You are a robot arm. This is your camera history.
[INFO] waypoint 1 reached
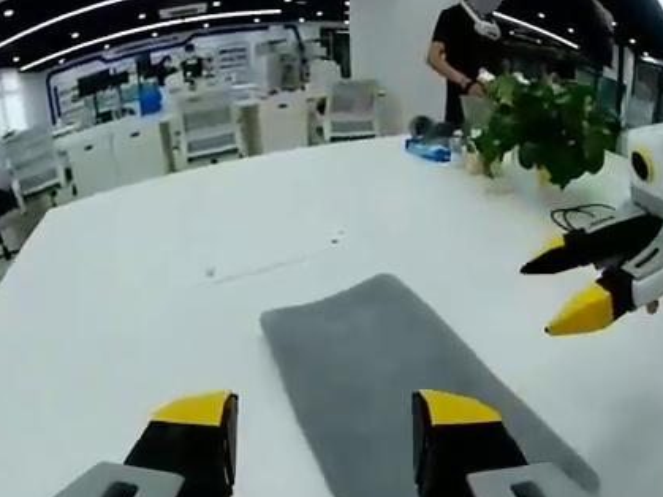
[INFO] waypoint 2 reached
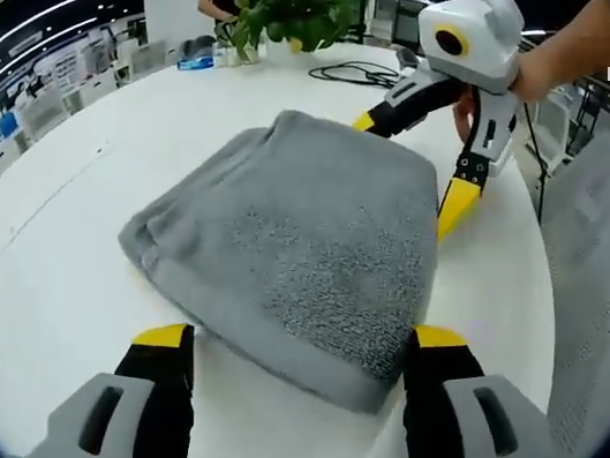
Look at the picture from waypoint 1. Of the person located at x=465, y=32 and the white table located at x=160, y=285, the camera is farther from the person.
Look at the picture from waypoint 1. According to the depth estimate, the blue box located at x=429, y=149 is 36.4 in from the camera.
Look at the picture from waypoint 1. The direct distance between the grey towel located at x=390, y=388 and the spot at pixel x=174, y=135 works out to 103.1 in.
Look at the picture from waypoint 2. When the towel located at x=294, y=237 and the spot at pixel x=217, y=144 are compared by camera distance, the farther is the spot at pixel x=217, y=144.
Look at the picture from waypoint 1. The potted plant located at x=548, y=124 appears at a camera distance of 22.5 in.
